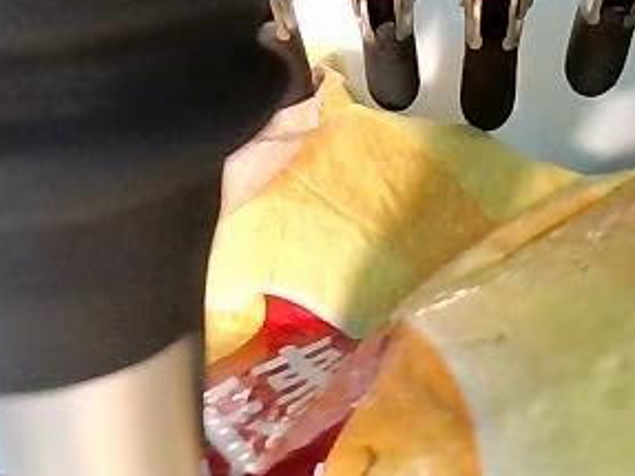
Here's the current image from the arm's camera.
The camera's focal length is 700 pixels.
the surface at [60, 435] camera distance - 2.7 inches.
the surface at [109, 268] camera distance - 2.4 inches.
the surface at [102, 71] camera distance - 2.1 inches.
